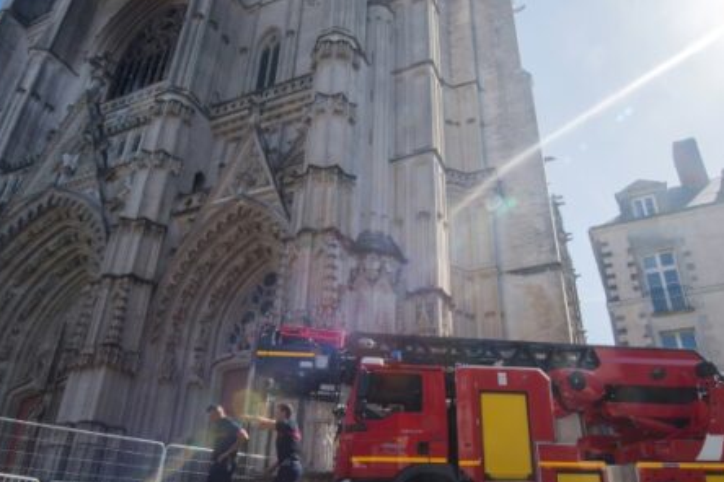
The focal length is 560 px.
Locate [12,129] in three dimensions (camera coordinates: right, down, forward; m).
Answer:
(-12.74, -4.06, 20.26)

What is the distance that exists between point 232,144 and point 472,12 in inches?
456

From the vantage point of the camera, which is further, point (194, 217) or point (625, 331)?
point (625, 331)

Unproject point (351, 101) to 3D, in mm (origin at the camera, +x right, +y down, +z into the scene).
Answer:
(-269, -3508, 14114)

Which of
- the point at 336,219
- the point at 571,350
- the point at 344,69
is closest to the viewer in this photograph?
the point at 571,350

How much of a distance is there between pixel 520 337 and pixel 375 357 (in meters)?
7.89

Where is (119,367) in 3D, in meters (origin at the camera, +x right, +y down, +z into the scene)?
(-5.43, 2.84, 12.39)

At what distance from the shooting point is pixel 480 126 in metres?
18.7

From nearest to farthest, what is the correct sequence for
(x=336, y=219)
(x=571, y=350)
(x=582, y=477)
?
1. (x=582, y=477)
2. (x=571, y=350)
3. (x=336, y=219)

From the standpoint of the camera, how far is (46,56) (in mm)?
21859

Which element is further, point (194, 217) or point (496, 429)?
point (194, 217)

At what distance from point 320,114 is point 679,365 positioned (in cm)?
926

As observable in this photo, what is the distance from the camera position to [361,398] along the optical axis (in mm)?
6319

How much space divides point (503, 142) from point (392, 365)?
45.7 ft

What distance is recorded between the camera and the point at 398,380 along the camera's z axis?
6.50 meters

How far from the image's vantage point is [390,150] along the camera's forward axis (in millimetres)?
15030

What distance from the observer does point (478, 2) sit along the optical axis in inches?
896

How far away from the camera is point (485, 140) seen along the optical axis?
18846 mm

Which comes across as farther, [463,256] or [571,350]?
[463,256]

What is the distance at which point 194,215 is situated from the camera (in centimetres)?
1485

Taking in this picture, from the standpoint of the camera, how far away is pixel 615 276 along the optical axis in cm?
1877

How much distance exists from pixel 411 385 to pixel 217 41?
15.6 metres

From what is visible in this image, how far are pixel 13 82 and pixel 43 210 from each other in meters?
12.4
